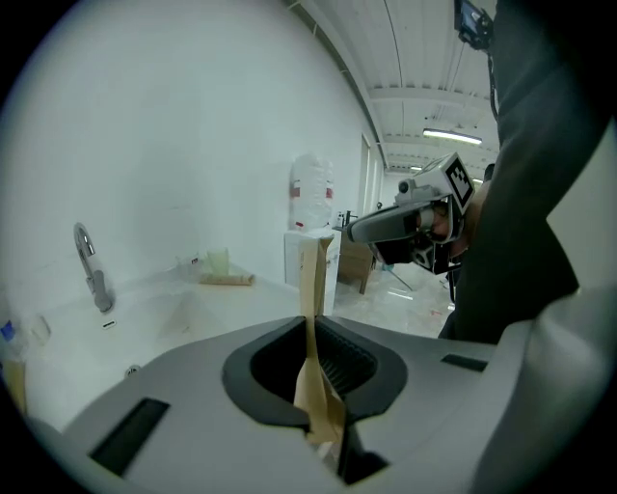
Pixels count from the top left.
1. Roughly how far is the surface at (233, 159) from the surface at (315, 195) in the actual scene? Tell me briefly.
47.7 cm or so.
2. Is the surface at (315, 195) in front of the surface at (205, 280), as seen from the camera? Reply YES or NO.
NO.
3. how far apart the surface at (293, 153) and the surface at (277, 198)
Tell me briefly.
The distance is about 34.2 cm.
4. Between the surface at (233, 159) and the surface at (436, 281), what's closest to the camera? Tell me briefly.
Closer: the surface at (233, 159)
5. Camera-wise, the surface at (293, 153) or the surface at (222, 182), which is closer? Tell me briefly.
The surface at (222, 182) is closer.
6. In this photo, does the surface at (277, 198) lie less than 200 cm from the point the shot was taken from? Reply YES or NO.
YES.
